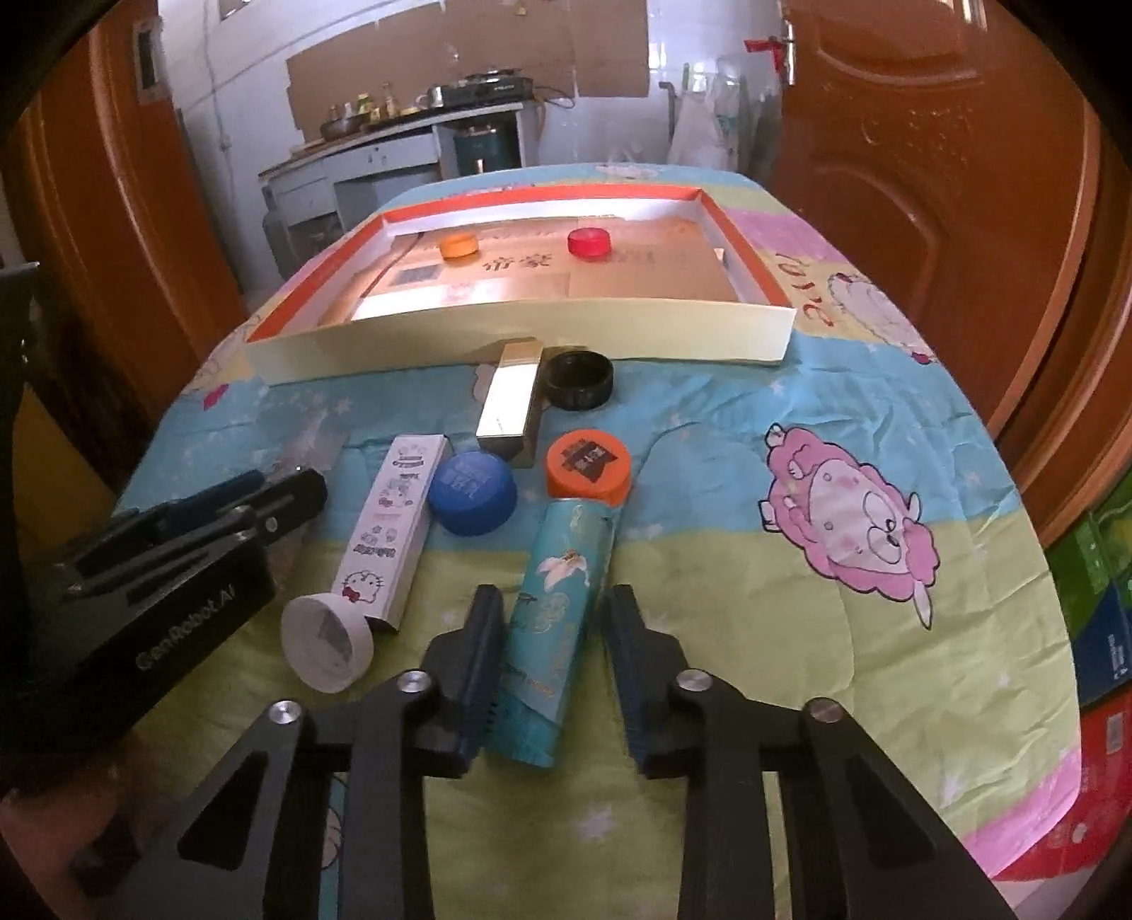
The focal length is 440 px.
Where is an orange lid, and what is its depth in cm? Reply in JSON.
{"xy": [587, 464], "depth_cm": 14.6}
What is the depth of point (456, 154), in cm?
134.6
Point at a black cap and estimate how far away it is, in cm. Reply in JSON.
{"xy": [579, 378], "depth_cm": 18.0}
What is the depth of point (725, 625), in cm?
11.9
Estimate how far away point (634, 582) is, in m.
0.131
